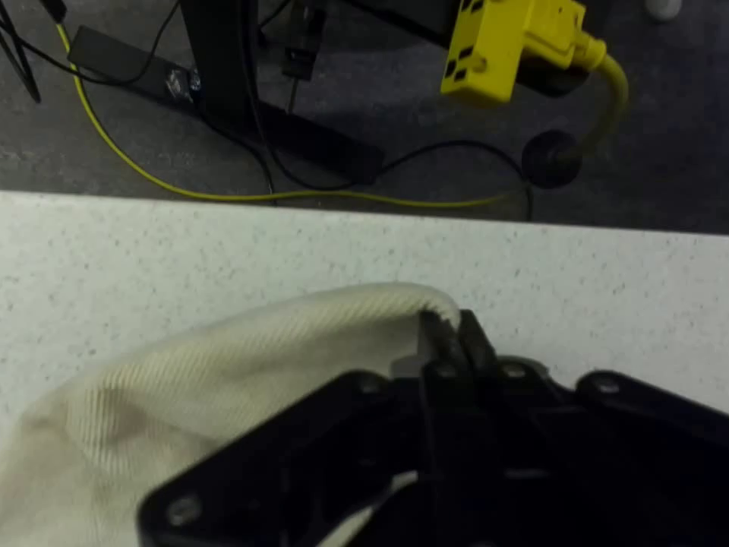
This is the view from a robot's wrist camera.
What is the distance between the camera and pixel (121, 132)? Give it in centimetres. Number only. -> 112.7
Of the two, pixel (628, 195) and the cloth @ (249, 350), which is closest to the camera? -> cloth @ (249, 350)
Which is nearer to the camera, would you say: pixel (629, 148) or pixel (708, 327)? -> pixel (708, 327)
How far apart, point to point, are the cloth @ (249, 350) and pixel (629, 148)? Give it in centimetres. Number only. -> 140.4
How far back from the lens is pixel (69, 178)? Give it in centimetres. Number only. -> 111.1
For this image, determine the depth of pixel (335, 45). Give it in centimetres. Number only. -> 119.9
